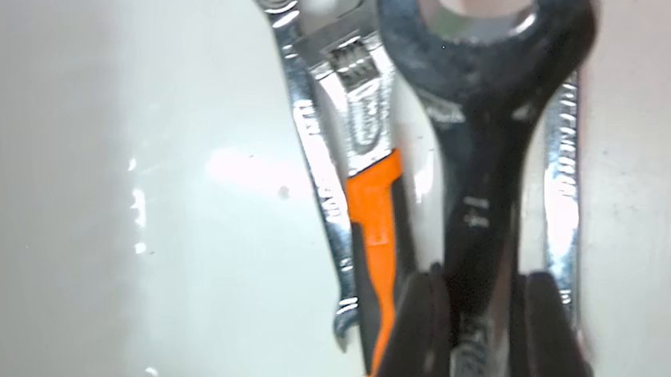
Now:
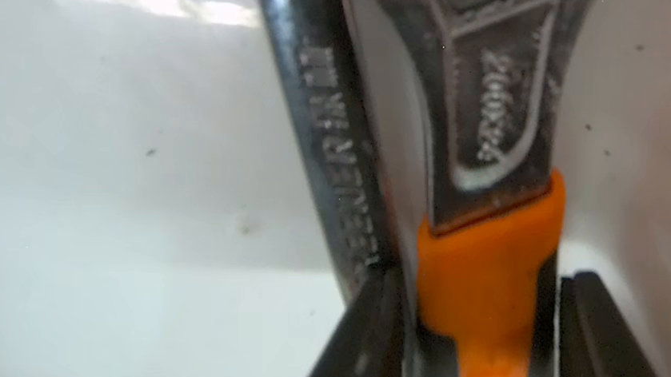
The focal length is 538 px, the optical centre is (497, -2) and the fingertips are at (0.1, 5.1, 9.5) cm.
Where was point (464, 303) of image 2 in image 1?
[364, 207]
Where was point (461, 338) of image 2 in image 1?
[364, 223]
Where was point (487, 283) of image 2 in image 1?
[372, 197]
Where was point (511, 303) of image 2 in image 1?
[382, 205]
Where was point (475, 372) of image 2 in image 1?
[373, 241]
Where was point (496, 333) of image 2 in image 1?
[378, 220]
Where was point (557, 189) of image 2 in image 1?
[396, 154]
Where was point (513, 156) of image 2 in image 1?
[378, 143]
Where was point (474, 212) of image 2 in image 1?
[364, 166]
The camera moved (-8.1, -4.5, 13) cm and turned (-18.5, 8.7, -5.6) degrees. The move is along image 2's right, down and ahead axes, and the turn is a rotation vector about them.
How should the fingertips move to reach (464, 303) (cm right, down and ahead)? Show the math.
Match in image 1: (364, 207)
Lens distortion: small
Corrected for the turn = (364, 207) rotated by (18.5, -8.7, 5.6) degrees = (273, 12)
Disparity in y = 12 − 303 = -291 px
Pixels from centre = 12 − (-2) = 14 px
Depth = (focal length × move down − pixels from centre × move ahead) ÷ disparity = (538 × (-4.5) − 14 × 13) ÷ (-291) = (-2421 − 182) ÷ (-291) = -2603 ÷ (-291) = 8.9 cm
Right of the camera ≈ -0.6 cm
Down from the camera ≈ 4.7 cm
From the fingertips = (right, down, depth) − fingertips = (-0.6, 4.7, 8.9) − (0.1, 5.1, 9.5) = (-0.7, -0.4, -0.6) cm
Between the fingers? yes
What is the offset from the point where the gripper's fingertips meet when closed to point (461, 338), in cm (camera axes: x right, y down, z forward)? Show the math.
Match in image 1: (364, 223)
Lens distortion: small
Corrected for the turn = (364, 223) rotated by (18.5, -8.7, 5.6) degrees = (273, 26)
Disparity in y = 26 − 338 = -312 px
Pixels from centre = 26 − (-2) = 28 px
Depth = (focal length × move down − pixels from centre × move ahead) ÷ disparity = (538 × (-4.5) − 28 × 13) ÷ (-312) = (-2421 − 364) ÷ (-312) = -2785 ÷ (-312) = 8.9 cm
Right of the camera ≈ -0.6 cm
Down from the camera ≈ 5.3 cm
From the fingertips = (right, down, depth) − fingertips = (-0.6, 5.3, 8.9) − (0.1, 5.1, 9.5) = (-0.7, 0.2, -0.6) cm
Between the fingers? yes
